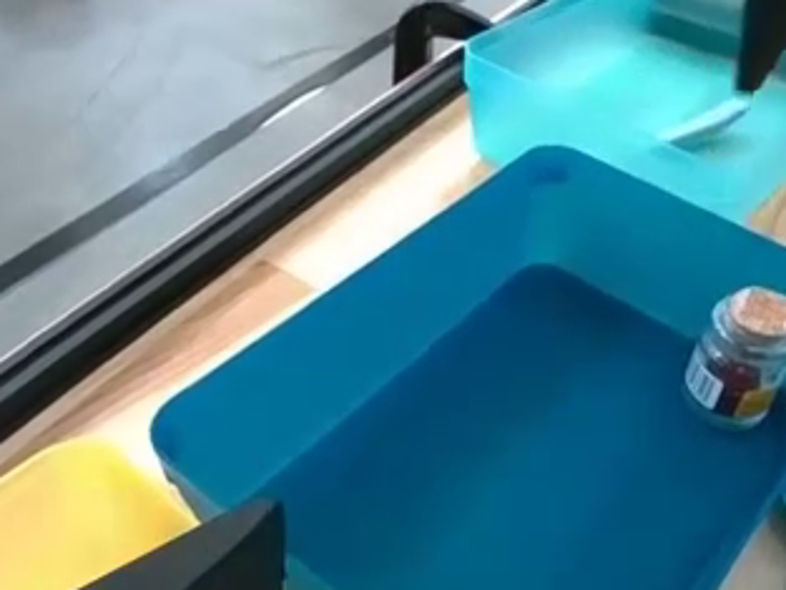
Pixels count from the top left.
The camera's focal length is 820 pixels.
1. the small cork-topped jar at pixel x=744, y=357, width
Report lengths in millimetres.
Approximately 39 millimetres
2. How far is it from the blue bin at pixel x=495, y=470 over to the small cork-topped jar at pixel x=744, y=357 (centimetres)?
Approximately 11.7 centimetres
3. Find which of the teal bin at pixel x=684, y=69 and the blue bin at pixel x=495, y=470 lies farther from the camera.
The teal bin
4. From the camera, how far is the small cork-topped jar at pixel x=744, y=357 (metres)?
Approximately 0.347 metres
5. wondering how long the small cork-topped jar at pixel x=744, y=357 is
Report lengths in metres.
Approximately 0.066 metres
